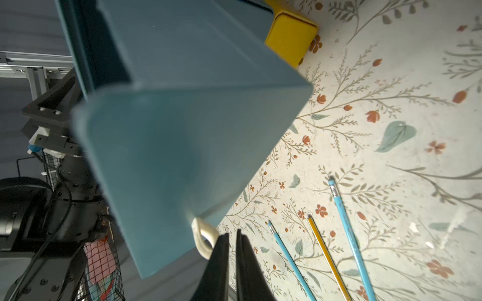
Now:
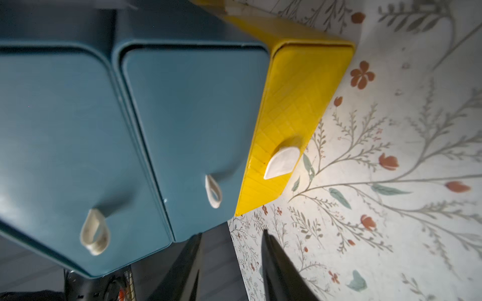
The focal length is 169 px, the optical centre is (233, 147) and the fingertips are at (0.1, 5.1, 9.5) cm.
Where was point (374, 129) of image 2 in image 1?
[317, 79]
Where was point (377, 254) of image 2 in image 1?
[308, 158]
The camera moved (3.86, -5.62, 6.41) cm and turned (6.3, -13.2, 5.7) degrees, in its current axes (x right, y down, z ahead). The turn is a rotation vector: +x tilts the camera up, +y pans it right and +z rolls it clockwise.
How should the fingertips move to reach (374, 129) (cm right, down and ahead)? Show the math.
Match in image 1: (317, 79)
Lens distortion: small, but non-square pixels can throw off triangulation
Depth ~ 12.2 cm
Right of the camera = (x - centre x) * depth / focal length = (374 - 233) * 12.2 / 169 = 10.2 cm
Down from the camera = (y - centre y) * depth / focal length = (129 - 147) * 12.2 / 169 = -1.3 cm
Offset = (right, down, depth) - fingertips = (10.2, -1.3, 12.2) - (0.1, 5.1, 9.5) = (10.1, -6.4, 2.7) cm
Between the fingers? no
